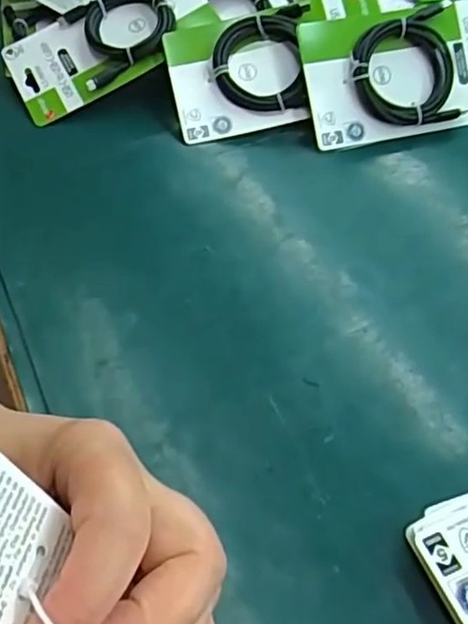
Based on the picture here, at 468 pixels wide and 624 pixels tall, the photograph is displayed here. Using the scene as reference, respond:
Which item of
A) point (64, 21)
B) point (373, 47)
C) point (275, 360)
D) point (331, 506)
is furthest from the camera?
point (64, 21)

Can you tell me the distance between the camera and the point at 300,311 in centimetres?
39.4

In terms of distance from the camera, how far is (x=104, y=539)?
6.82 inches

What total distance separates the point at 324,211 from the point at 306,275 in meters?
0.06

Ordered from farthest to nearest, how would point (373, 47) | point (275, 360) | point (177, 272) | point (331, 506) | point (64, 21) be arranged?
point (64, 21) > point (373, 47) > point (177, 272) > point (275, 360) > point (331, 506)

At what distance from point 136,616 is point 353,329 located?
9.61 inches

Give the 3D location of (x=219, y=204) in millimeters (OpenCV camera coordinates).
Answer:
(-11, -78, 450)

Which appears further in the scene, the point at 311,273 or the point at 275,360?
the point at 311,273

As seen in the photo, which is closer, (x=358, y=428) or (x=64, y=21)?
(x=358, y=428)

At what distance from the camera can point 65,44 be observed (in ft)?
1.75

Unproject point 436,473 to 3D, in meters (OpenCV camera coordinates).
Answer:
(0.103, 0.081, 0.336)

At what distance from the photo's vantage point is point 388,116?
495 mm

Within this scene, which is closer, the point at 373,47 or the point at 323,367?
the point at 323,367

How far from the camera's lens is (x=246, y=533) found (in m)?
0.32

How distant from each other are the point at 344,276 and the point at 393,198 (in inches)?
3.37

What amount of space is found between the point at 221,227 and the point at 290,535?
0.679ft

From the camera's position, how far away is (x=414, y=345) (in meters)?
0.38

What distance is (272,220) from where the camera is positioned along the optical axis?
1.459ft

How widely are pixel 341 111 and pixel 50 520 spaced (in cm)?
39.8

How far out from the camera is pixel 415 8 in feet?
1.63

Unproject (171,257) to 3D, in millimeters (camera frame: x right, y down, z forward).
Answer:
(-42, -37, 423)

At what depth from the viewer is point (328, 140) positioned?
48.9 cm

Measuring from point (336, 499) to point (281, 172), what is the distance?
0.815 feet
